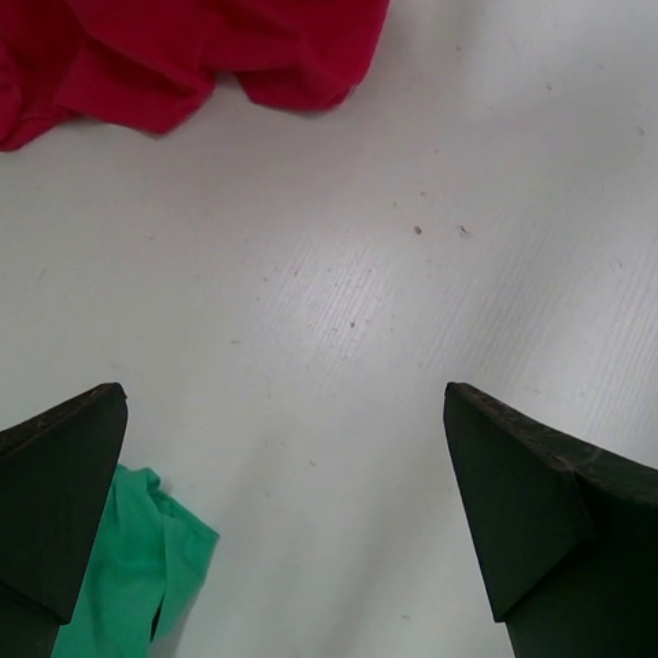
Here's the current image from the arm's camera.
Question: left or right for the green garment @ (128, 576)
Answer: left

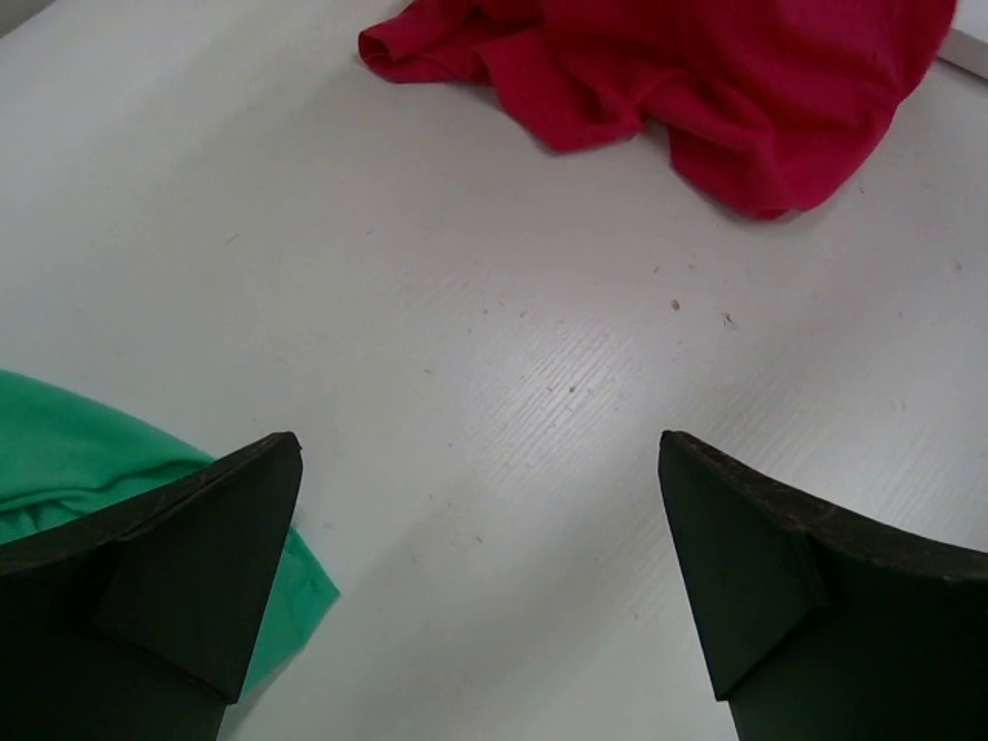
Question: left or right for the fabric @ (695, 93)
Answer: right

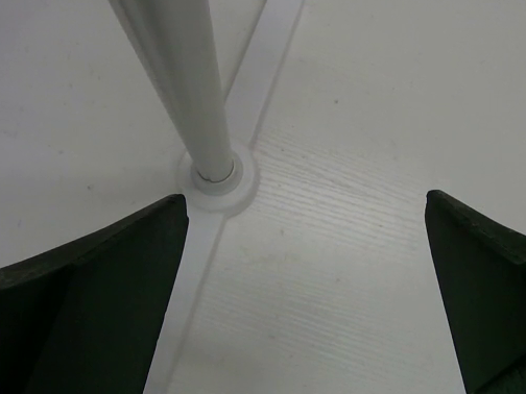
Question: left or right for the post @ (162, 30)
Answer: left

